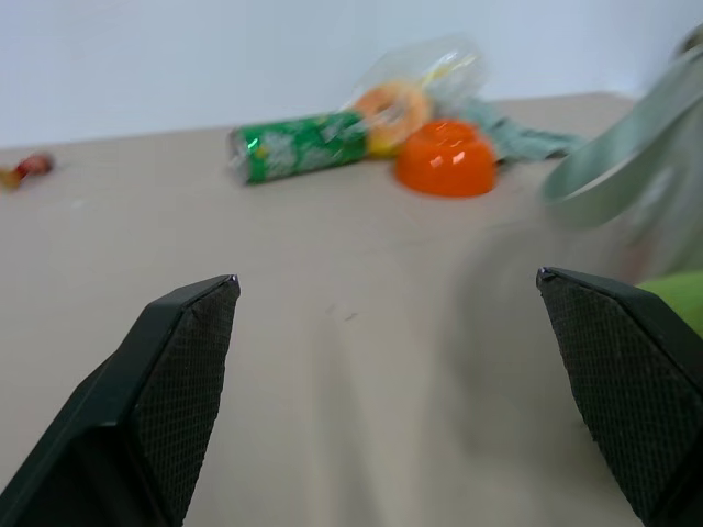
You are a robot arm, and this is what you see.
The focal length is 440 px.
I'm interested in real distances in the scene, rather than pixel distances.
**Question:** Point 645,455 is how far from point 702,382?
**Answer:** 16 millimetres

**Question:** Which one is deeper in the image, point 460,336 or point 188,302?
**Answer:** Point 460,336

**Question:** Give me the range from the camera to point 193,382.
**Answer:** 74 millimetres

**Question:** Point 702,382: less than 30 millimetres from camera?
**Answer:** No

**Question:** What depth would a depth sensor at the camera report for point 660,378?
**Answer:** 63 millimetres

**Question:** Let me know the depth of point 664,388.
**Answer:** 63 millimetres

